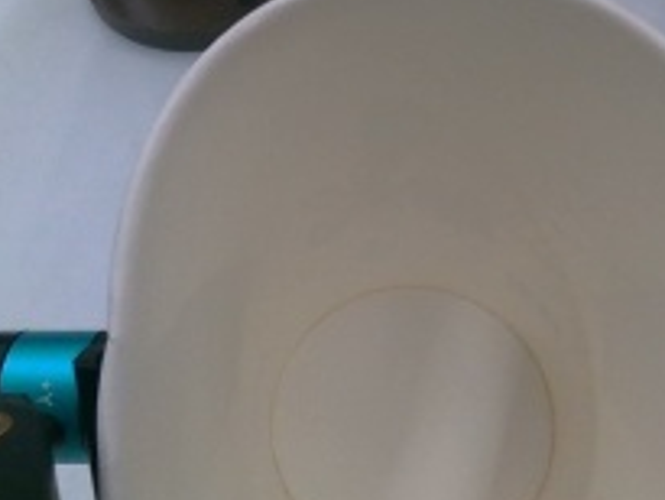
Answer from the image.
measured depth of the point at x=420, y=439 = 11.5 cm
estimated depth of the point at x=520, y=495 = 10.6 cm
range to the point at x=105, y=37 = 28.9 cm
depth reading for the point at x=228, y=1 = 27.0 cm
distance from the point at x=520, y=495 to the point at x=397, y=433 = 2.2 cm
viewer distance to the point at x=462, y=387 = 11.9 cm
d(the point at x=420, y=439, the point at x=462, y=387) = 1.2 cm
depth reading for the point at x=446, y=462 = 11.2 cm
